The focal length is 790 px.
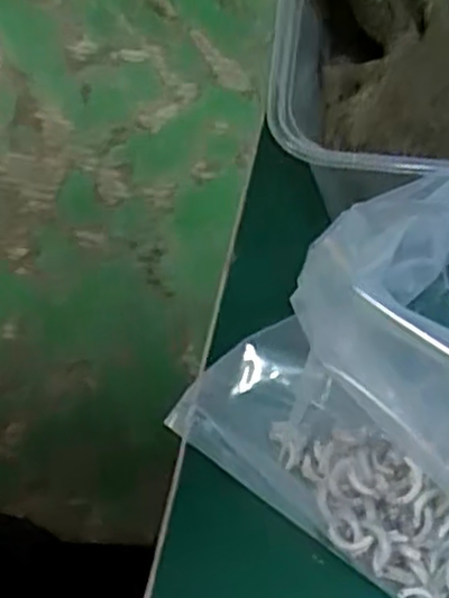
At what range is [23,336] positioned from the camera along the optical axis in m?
1.191

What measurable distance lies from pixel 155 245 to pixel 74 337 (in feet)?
0.631

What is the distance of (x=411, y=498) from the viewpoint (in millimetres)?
201

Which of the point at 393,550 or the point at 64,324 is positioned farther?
the point at 64,324

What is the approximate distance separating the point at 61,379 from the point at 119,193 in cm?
36.2

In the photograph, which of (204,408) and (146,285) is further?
(146,285)

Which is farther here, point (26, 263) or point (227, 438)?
point (26, 263)

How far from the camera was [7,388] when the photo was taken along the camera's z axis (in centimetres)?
113.7

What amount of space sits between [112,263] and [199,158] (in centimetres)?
21.9

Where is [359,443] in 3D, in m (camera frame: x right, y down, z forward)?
(0.038, 0.041, 0.219)

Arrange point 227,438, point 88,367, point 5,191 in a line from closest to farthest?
1. point 227,438
2. point 88,367
3. point 5,191

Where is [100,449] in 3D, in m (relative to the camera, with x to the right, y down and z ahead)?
(-0.155, 0.189, 0.989)

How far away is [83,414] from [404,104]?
2.877 feet

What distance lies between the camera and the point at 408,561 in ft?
0.646

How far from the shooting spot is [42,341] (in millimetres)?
1183

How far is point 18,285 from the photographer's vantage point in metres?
1.272

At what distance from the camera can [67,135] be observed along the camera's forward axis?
4.895 ft

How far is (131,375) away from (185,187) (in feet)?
1.206

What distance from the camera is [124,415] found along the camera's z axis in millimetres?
1022

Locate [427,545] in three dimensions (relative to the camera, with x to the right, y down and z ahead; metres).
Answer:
(0.053, 0.065, 0.198)

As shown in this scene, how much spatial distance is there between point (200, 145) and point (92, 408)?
49.1 centimetres

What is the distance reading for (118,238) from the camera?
1.283m

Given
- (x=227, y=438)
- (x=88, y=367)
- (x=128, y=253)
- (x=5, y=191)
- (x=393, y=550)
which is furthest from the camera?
(x=5, y=191)
